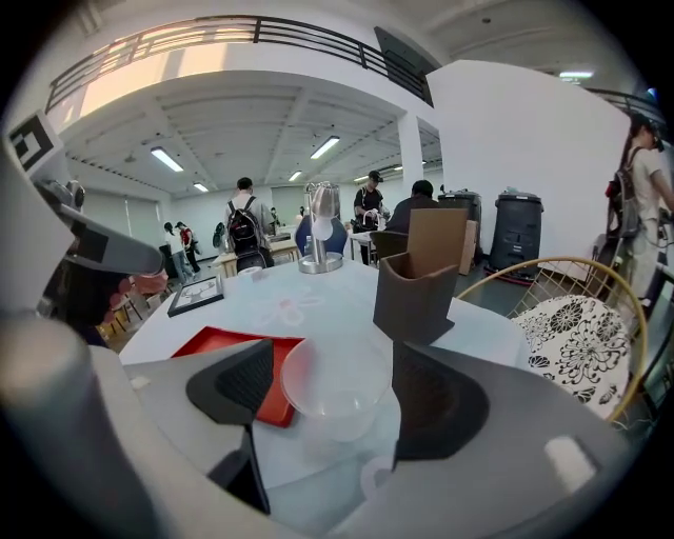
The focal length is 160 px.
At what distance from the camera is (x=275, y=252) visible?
1952 mm

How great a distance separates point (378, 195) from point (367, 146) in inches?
77.49

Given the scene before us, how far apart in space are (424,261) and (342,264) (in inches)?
12.97

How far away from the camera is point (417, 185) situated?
3.941 feet

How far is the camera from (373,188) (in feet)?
7.089

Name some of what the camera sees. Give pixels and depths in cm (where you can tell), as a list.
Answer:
- red tray (215,344): 19.9 cm
- table (317,301): 30.8 cm
- clear cup (334,399)

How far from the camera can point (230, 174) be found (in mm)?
3944

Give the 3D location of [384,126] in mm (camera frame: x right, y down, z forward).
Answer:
(985, -2784, 2517)

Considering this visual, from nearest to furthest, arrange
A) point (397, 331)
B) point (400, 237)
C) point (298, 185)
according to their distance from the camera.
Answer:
point (397, 331) < point (400, 237) < point (298, 185)

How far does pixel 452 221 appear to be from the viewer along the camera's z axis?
5.97 inches

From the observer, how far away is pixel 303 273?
47.1cm

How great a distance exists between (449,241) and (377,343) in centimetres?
15.3

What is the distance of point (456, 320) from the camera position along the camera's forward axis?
199mm

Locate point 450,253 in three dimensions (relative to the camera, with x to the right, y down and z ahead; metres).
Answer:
(0.131, -0.014, 0.159)

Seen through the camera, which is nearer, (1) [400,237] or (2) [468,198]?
(1) [400,237]

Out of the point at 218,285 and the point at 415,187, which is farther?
the point at 415,187

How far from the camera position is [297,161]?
4.173 meters

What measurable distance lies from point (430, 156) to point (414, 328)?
5600 millimetres
